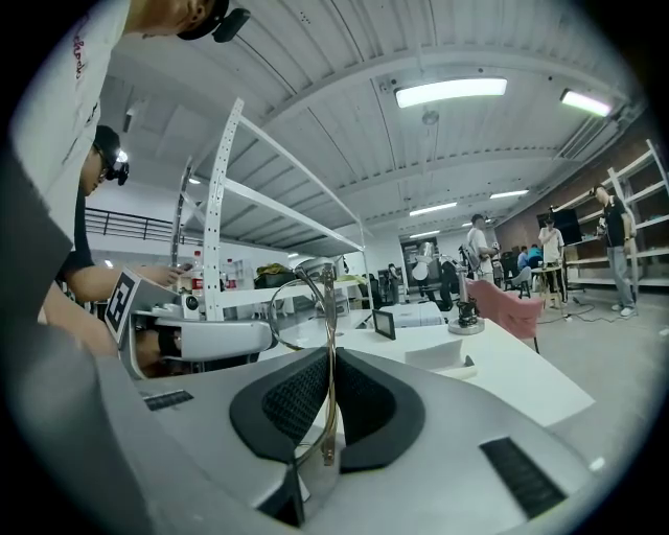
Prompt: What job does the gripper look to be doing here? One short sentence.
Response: It seems to be handling a pair of thin-framed glasses over a white table.

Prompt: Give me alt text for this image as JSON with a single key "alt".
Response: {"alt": "Fisheye view from a gripper holding thin-framed glasses above a white table, with people and white metal shelves in a large room."}

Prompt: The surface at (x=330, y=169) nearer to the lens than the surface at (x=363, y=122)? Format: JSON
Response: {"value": false}

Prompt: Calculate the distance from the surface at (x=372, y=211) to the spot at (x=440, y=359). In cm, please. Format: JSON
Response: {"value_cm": 436}

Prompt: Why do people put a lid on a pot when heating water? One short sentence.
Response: The lid traps heat and steam, so the water boils sooner and uses less energy.

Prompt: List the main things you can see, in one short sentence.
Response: There are black gripper fingers, thin-framed glasses, a white table, a pink chair, white metal shelving, bottles and several people.

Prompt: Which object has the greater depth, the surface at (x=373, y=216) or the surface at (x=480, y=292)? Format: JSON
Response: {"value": "surface at (x=373, y=216)"}

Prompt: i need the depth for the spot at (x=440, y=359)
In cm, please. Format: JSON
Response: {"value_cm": 33}

